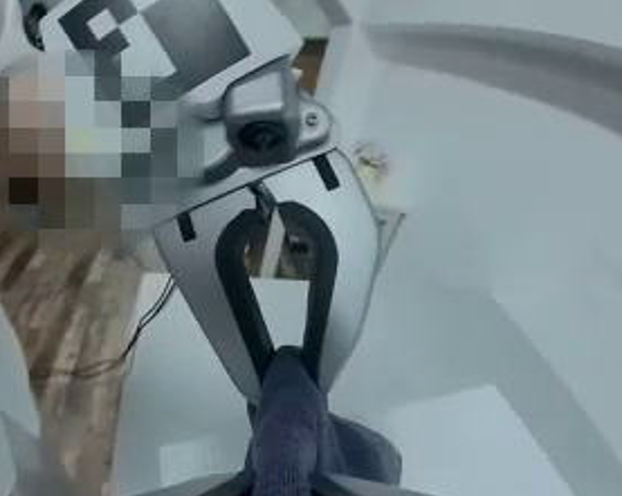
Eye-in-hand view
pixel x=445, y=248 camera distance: 1298 mm
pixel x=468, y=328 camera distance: 864 mm
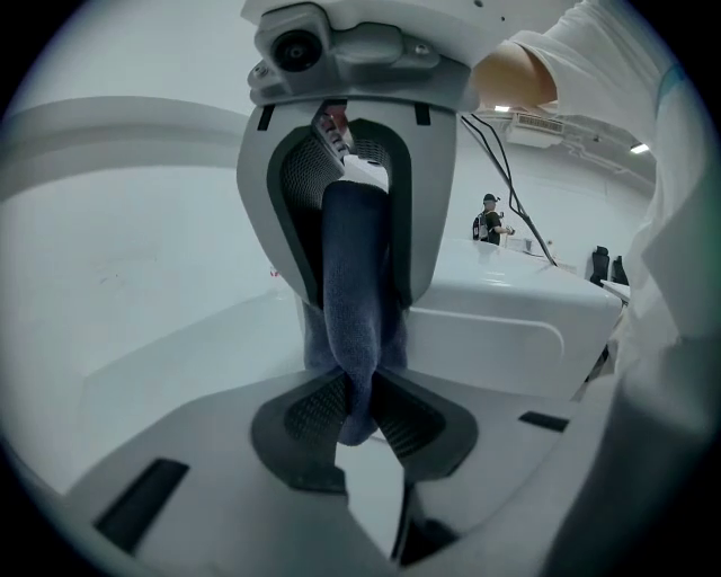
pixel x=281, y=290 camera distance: 716 mm
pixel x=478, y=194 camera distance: 2682 mm
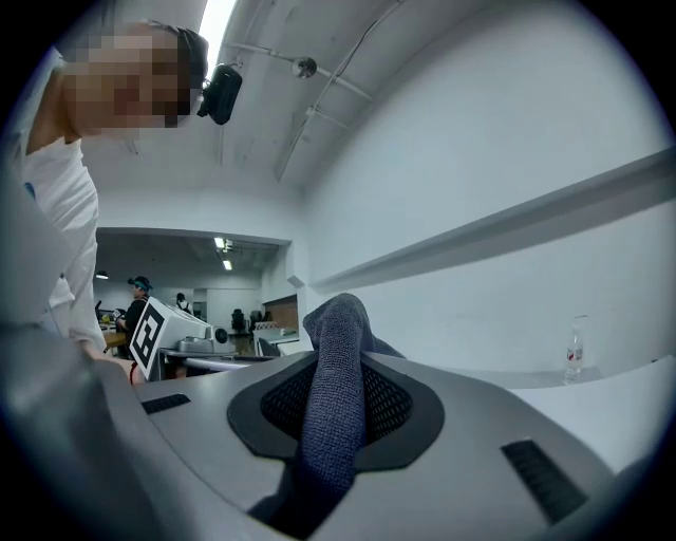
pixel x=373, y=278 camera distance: 1387 mm
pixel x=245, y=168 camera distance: 2109 mm
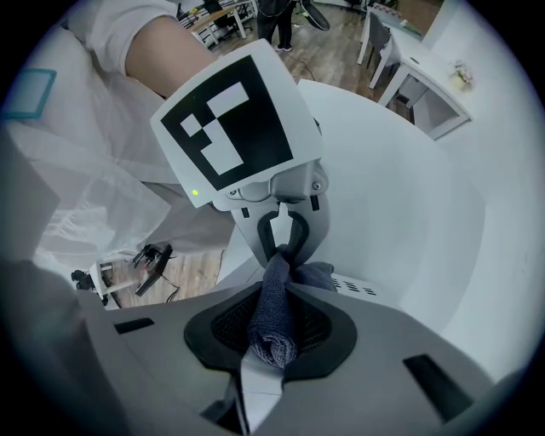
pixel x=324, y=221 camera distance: 120 mm
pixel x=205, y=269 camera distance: 1207 mm
